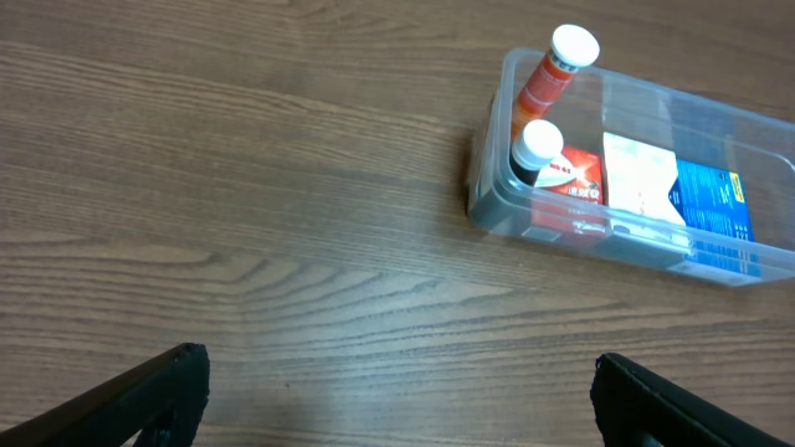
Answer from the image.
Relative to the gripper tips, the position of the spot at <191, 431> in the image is lower.
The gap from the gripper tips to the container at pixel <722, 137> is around 0.426 m.
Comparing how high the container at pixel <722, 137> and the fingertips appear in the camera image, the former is higher.
